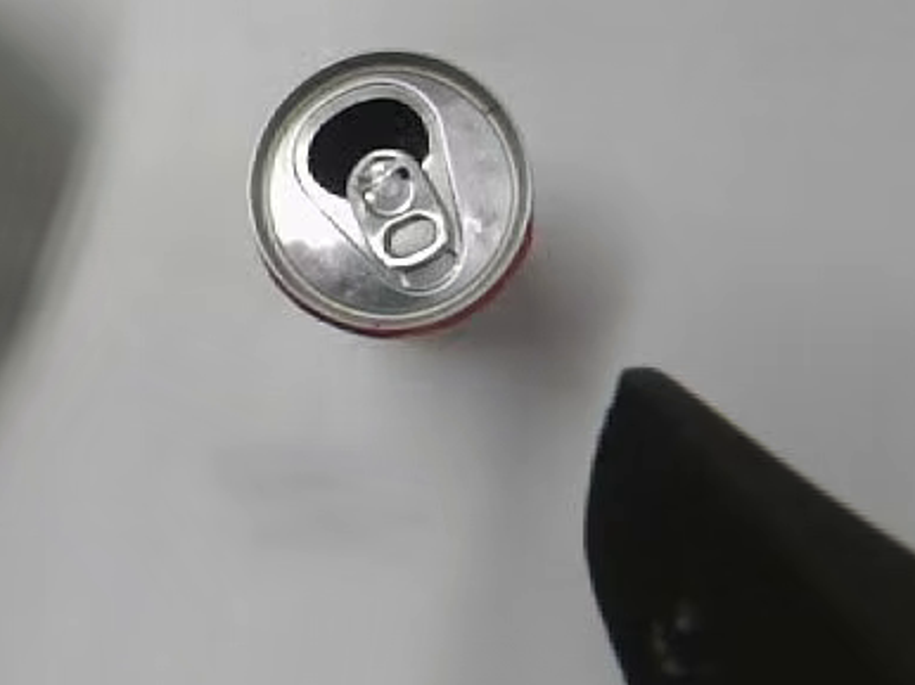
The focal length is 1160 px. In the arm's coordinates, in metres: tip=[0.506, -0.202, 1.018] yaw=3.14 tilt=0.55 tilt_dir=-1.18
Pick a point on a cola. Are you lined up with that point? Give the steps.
Cola: at (389, 193)
Spot straight below the gripper: (441, 376)
Offset right in the image ≈ 0.002 m
Offset up in the image ≈ 0.040 m
Image right, in the arm's axes = (cos(yaw), sin(yaw)) = (cos(3.14), sin(3.14)) = (-1.000, 0.002)
Image up, in the arm's axes = (-sin(yaw), cos(yaw)) = (-0.002, -1.000)
Move = offset right × image right + offset up × image up = 0.002 × (-1.000, 0.002) + 0.040 × (-0.002, -1.000) = (-0.002, -0.040) m
New position = tip + move = (0.506, -0.202) + (-0.002, -0.040) = (0.504, -0.242) m
Length of the move = √((-0.002)² + (-0.040)²) = 0.040 m
Lined up (within 0.02 m)? 0.040 ≥ 0.02, so no
